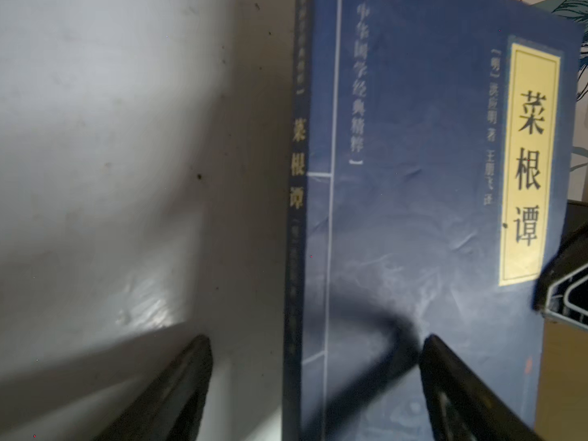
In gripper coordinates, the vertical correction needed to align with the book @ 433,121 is 6.6 centimeters up.
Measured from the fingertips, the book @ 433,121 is 8.4 centimeters away.
